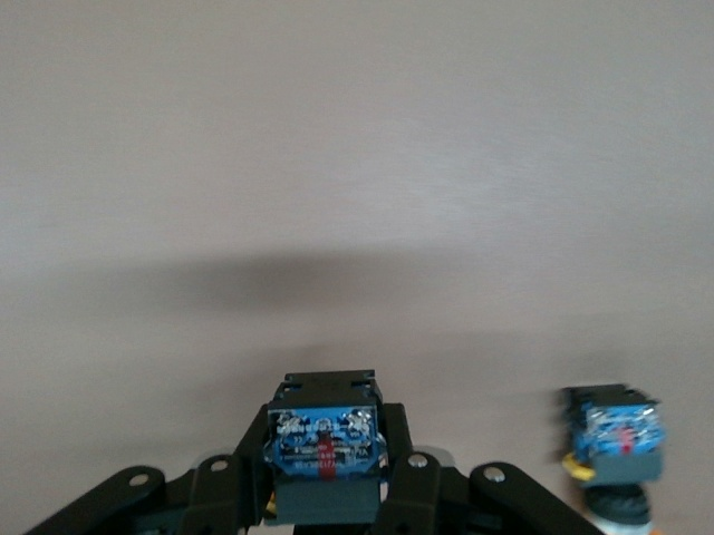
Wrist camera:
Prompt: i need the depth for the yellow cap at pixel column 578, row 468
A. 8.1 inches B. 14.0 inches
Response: A

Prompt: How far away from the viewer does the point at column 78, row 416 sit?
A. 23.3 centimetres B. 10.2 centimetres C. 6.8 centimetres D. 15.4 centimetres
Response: A

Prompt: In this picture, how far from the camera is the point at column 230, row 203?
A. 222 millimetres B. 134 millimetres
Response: A

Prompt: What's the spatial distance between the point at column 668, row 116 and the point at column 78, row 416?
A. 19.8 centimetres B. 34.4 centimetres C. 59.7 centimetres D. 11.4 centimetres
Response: B

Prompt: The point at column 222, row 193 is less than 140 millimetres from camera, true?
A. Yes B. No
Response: B

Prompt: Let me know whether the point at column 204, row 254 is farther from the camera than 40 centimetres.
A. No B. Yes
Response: A

